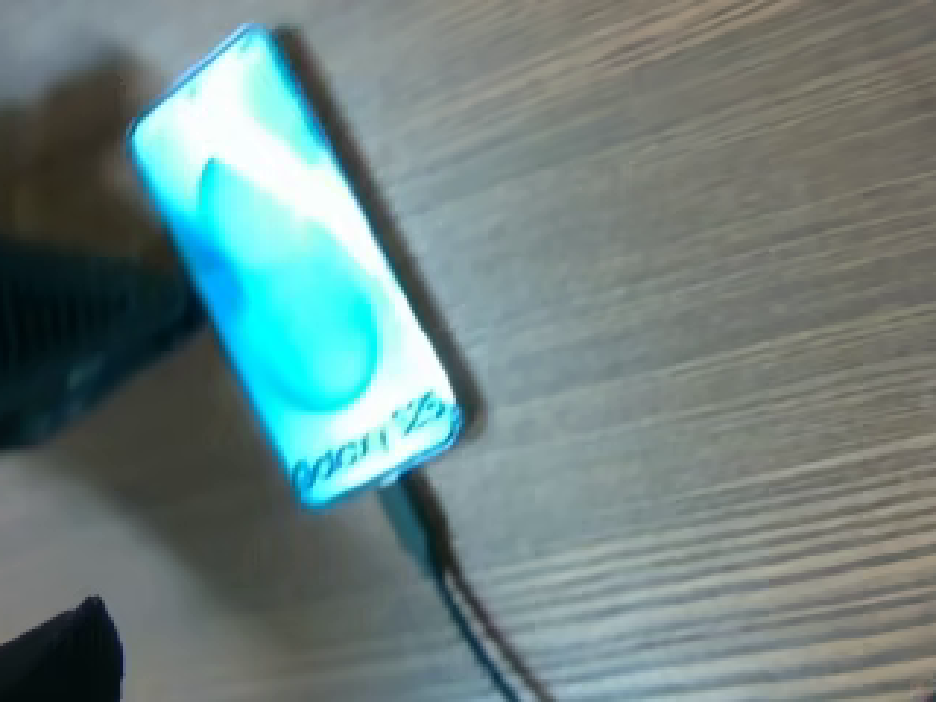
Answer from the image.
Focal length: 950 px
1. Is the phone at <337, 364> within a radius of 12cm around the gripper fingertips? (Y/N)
N
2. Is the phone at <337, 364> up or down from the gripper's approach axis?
down
